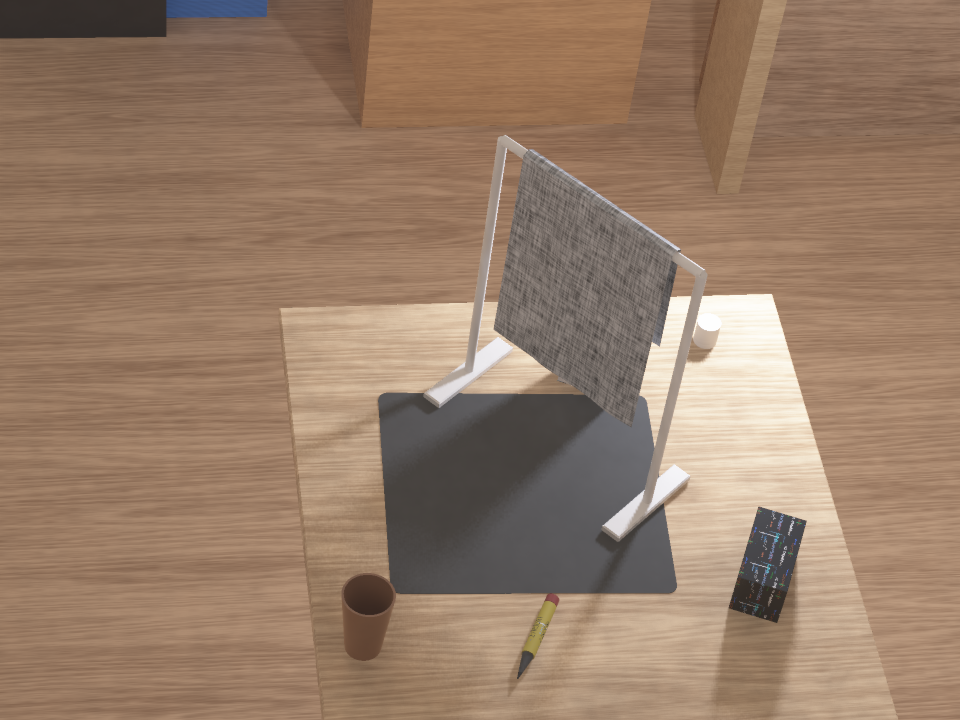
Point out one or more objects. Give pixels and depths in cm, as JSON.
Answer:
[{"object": "cup", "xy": [366, 614], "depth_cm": 311.8}, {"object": "marker", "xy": [538, 631], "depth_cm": 314.9}]

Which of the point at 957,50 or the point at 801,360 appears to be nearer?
the point at 801,360

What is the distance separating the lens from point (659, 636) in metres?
3.186

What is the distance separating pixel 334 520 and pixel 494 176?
0.518m

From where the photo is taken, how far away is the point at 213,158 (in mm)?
4989

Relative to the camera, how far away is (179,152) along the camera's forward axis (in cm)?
499.1

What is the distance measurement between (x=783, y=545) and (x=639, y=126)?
211.2cm

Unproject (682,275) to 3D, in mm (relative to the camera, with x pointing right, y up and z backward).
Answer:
(413, 172, -4899)

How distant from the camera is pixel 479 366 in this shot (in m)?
3.462

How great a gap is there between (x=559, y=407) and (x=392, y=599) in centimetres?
50.5

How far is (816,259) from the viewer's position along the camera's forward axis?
4.970m

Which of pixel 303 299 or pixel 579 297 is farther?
pixel 303 299

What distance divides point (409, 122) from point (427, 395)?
1775mm

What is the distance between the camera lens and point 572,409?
344.0 cm

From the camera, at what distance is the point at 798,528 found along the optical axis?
3244 mm

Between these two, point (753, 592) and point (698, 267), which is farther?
point (753, 592)

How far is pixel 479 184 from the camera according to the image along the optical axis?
501.9cm

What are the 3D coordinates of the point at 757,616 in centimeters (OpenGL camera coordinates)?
(37.3, -34.4, -322.2)
